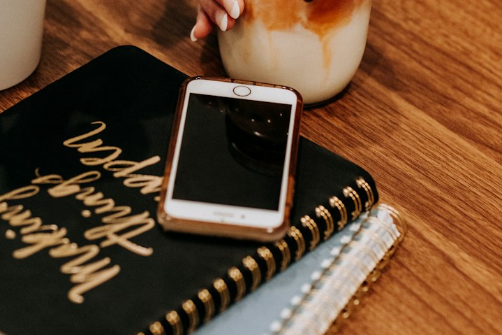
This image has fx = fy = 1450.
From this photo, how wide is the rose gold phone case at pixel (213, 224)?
2.8 inches.
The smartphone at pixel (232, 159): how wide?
2.9 inches.
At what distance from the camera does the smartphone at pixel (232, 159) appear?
33.0 inches.
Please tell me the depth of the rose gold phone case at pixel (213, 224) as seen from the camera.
31.5 inches.
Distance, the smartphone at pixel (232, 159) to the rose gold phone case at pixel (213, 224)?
2.0 inches.
